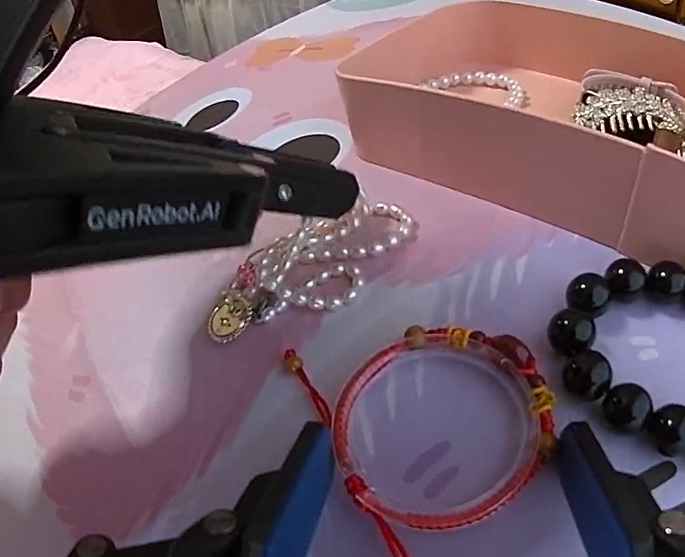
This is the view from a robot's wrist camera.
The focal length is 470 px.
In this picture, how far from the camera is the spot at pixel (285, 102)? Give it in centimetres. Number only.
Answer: 29.1
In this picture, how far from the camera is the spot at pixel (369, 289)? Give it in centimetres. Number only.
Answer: 16.9
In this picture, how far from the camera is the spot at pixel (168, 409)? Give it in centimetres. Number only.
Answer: 15.8
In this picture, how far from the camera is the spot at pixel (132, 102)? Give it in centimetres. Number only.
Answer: 74.9
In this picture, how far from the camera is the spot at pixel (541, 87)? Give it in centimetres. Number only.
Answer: 23.5
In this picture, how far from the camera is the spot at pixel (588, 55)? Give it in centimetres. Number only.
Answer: 21.6
